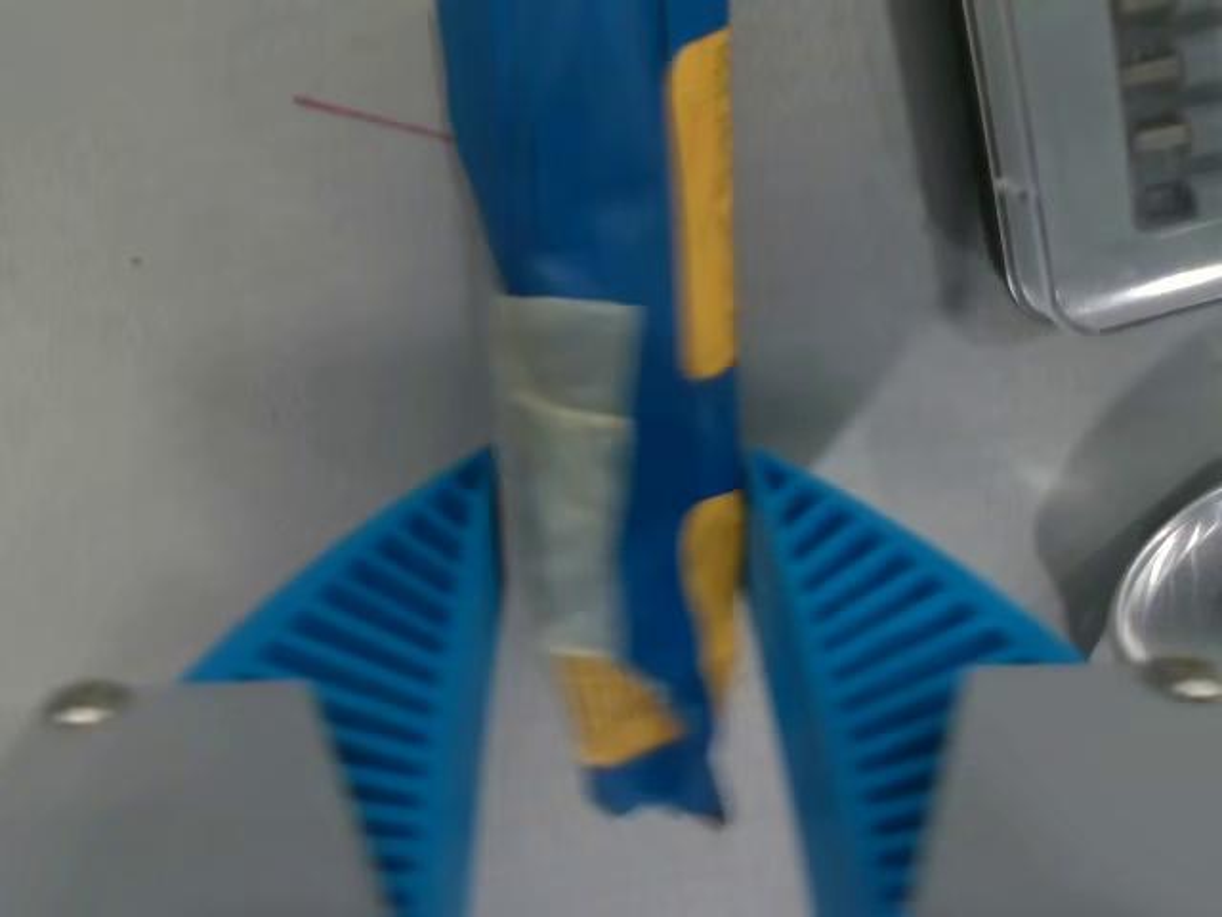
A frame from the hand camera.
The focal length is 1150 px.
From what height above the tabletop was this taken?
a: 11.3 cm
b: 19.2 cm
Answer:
b
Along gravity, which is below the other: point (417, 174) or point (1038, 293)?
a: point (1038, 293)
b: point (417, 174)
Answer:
b
